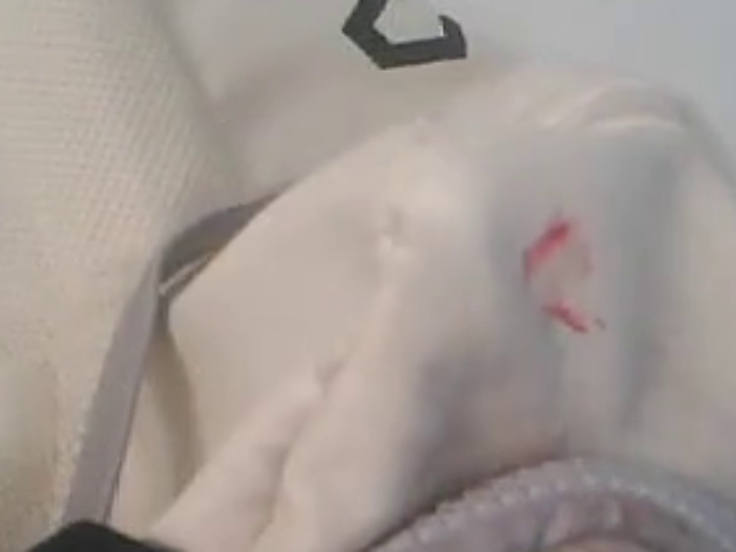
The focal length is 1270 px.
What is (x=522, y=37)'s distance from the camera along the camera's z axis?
0.351m

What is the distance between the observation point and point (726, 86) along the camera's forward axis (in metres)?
0.399

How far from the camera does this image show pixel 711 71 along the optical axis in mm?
396

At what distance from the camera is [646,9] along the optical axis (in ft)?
1.246
